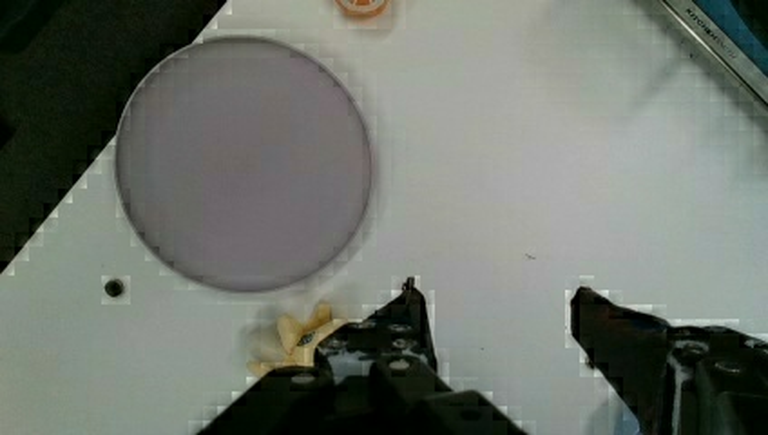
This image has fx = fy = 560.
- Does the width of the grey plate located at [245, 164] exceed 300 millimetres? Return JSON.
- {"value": false}
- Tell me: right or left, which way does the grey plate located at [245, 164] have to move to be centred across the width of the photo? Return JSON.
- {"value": "right"}
